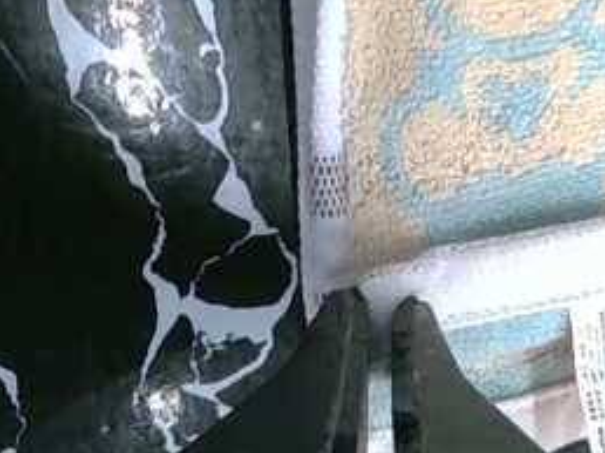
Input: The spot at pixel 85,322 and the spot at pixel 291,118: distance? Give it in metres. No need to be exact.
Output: Close to 0.05 metres.
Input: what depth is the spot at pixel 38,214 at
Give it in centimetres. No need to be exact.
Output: Roughly 14 centimetres from the viewpoint.
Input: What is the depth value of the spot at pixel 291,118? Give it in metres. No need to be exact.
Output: Maybe 0.15 metres.
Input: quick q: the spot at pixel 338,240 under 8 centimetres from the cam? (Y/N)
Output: N
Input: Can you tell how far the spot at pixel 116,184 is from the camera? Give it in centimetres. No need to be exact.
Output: Maybe 14 centimetres.
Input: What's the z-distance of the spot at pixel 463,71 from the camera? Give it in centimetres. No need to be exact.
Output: 15 centimetres, roughly.
